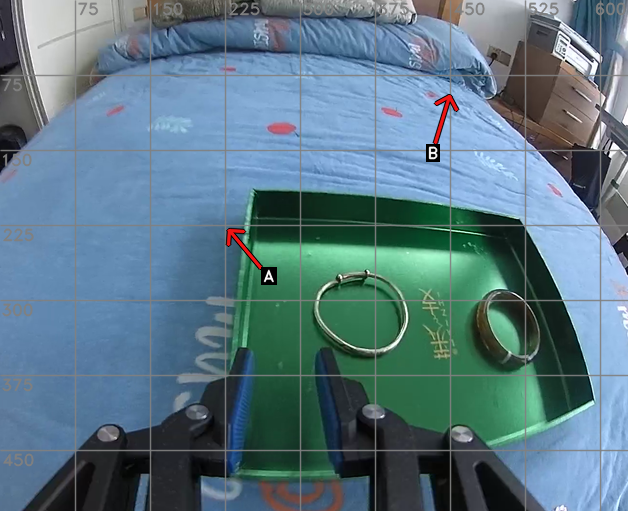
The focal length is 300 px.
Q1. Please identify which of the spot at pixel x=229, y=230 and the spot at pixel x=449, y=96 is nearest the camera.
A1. The spot at pixel x=229, y=230

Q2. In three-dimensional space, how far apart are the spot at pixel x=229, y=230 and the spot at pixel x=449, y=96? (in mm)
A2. Roughly 836 millimetres

